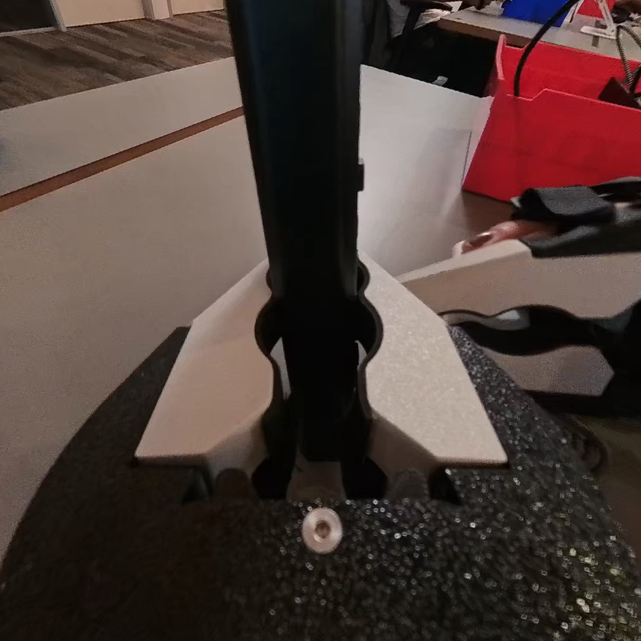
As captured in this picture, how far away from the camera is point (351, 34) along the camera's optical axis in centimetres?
5.6

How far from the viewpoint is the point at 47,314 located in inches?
7.86

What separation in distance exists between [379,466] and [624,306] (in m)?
0.109

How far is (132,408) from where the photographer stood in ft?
0.239

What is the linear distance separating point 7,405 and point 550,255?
24.1cm

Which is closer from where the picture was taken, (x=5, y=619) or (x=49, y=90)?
(x=5, y=619)

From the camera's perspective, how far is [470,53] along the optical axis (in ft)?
4.787

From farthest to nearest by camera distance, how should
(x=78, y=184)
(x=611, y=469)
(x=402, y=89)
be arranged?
(x=402, y=89), (x=78, y=184), (x=611, y=469)

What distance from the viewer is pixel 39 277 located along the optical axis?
0.707 ft

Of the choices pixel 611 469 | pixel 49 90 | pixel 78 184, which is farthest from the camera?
pixel 49 90

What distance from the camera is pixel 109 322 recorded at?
20.1 cm

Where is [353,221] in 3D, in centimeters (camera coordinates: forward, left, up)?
(8.2, -0.8, 2.5)

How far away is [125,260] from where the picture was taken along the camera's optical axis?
23.3 centimetres

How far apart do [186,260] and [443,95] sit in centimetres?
53.5

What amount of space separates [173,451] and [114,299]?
181 mm

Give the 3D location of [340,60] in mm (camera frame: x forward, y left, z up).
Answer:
(58, -4, 47)

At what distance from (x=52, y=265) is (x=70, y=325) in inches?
2.30

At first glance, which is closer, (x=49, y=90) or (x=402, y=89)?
(x=402, y=89)

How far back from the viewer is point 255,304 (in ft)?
0.335

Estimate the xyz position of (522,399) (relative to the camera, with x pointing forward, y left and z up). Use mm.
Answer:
(76, -44, -17)

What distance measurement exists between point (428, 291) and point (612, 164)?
10.88 inches

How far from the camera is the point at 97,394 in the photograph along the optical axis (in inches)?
6.89

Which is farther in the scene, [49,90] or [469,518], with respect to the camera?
[49,90]
